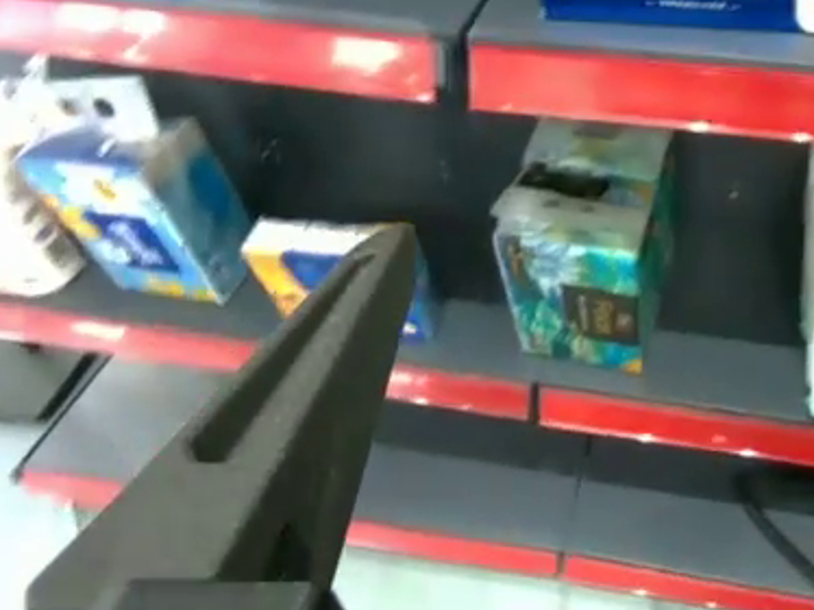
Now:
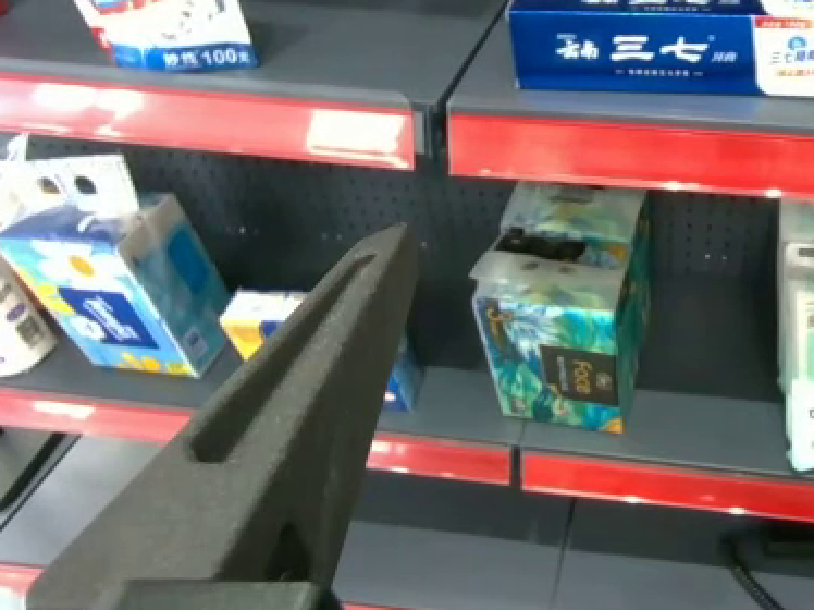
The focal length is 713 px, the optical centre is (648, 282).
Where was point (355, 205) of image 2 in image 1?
[376, 135]
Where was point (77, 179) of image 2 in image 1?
[95, 101]
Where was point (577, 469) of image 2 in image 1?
[595, 407]
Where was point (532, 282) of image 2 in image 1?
[554, 220]
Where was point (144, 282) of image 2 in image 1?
[167, 207]
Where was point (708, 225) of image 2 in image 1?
[735, 165]
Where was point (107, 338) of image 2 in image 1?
[132, 263]
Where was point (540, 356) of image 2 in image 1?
[561, 294]
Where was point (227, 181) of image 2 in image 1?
[247, 106]
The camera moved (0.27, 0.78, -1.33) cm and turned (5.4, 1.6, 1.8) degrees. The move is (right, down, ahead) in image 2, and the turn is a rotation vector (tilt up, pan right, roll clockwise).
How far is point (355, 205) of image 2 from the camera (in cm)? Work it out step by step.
In image 1: (376, 135)
Lens distortion: small
Without the rotation = (376, 135) rotated by (-5.4, -1.6, -1.8) degrees = (354, 212)
Shift in y = 212 - 205 = 7 px, too small to triangulate
Depth ~ 91.4 cm
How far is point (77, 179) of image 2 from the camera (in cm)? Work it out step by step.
In image 1: (95, 101)
Lens distortion: too large to triangulate
Depth ~ 70.6 cm
